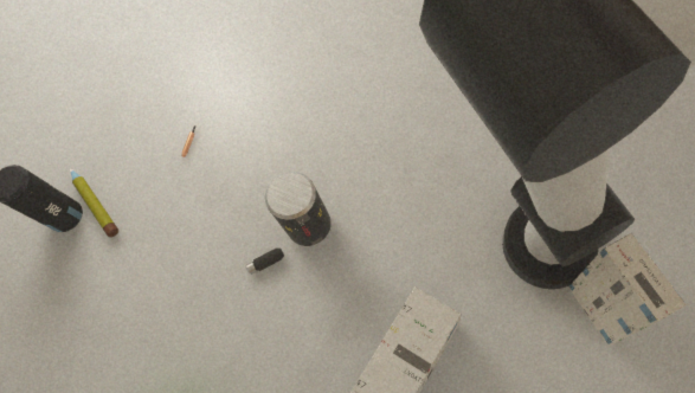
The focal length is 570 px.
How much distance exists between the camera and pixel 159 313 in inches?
32.75

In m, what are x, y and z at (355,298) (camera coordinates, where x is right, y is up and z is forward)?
(0.012, -0.142, 0.797)

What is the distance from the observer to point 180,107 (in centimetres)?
96.1

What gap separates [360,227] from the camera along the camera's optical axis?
32.89 inches

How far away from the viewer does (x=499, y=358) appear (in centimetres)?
73.9

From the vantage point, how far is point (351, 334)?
2.558 ft

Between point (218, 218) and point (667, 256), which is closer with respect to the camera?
point (667, 256)

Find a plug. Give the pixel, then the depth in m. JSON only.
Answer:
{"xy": [264, 261], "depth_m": 0.818}

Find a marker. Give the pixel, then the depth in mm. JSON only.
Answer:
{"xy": [94, 205], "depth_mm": 893}

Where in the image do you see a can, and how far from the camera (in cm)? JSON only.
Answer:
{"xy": [298, 208], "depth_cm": 72.7}

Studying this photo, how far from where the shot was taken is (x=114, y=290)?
2.805 ft

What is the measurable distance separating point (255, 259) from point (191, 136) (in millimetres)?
241

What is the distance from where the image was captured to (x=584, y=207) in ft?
1.656

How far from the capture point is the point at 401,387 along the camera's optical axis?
2.231 feet

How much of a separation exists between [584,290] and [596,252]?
61 mm

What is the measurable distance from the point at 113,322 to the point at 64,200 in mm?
191

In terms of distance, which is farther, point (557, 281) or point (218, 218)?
point (218, 218)

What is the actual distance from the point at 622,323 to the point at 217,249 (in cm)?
55.4

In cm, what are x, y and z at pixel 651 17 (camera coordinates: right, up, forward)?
(15.1, 8.9, 27.4)
